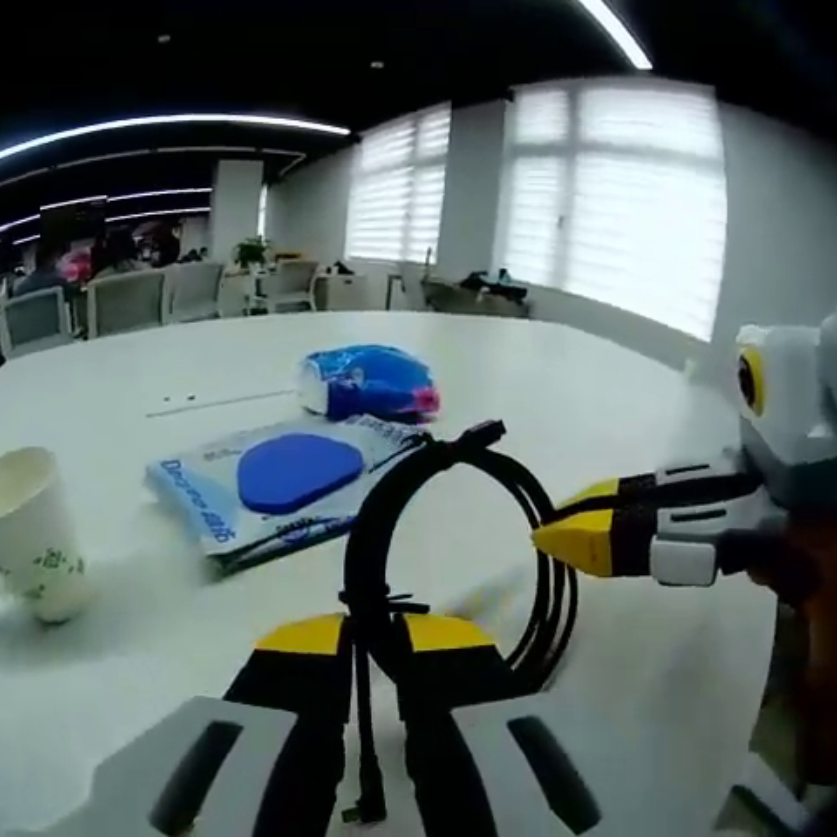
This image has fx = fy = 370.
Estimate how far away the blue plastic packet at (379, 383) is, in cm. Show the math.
True span ≈ 15.2 cm
Edges: (299, 383), (433, 383)
Span in pixels = 433 - 299 = 134 px
Distance = focal length * true span / span in pixels = 370 * 15.2 / 134 = 42.0 cm
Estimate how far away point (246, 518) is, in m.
0.229
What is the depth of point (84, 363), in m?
0.540
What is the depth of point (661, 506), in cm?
13.3
